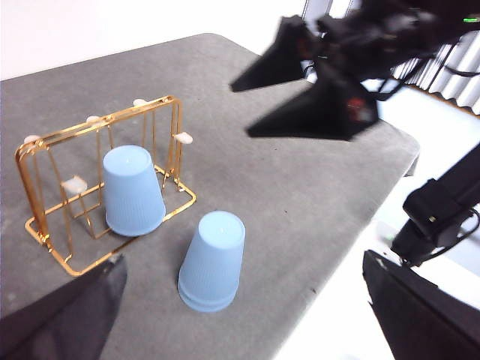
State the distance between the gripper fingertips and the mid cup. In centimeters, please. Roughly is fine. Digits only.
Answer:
34
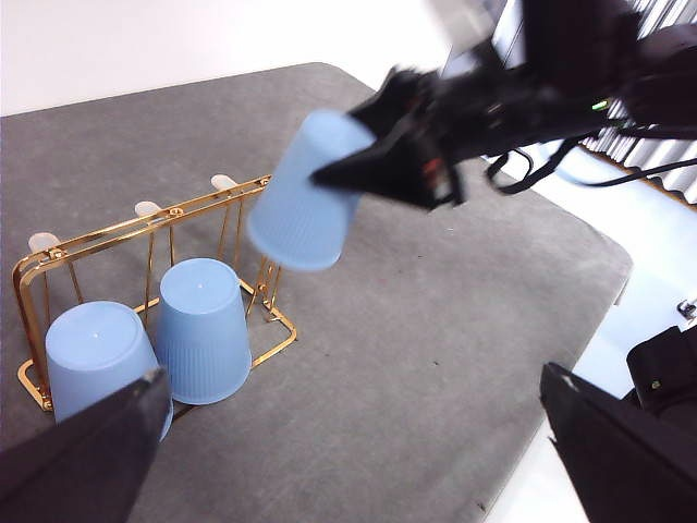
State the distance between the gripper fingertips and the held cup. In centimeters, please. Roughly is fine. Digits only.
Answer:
23
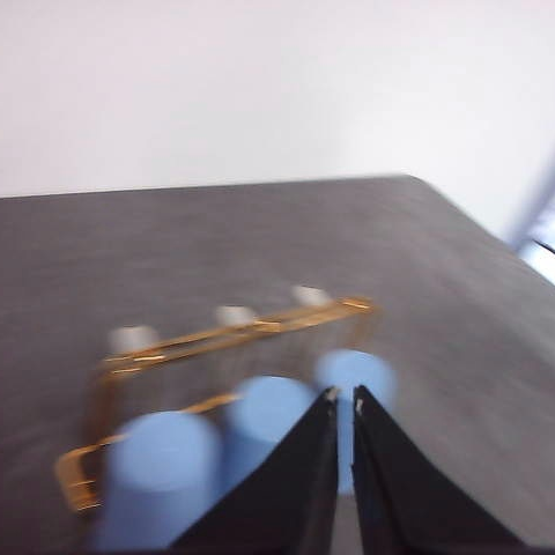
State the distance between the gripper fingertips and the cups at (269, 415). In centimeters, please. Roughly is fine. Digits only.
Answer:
27
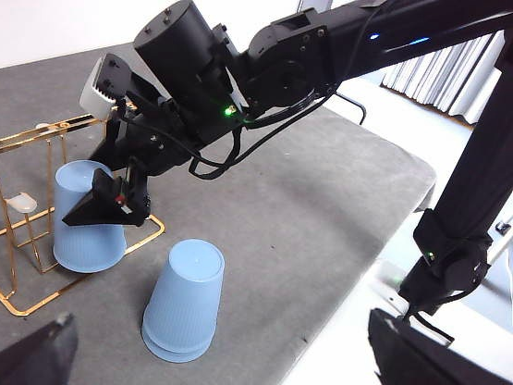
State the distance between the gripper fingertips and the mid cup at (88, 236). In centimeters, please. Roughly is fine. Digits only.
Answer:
37
